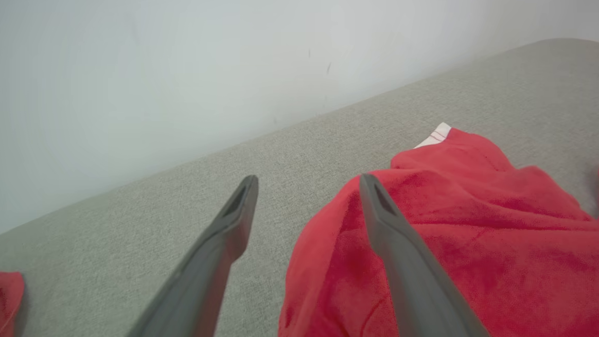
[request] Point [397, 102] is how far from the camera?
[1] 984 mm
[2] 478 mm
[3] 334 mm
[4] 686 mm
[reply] [3] 334 mm
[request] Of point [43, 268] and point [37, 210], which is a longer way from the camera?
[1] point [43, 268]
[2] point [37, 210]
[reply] [2] point [37, 210]
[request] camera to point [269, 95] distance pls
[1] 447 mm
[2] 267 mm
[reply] [1] 447 mm
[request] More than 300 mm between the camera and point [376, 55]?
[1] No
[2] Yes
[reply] [2] Yes
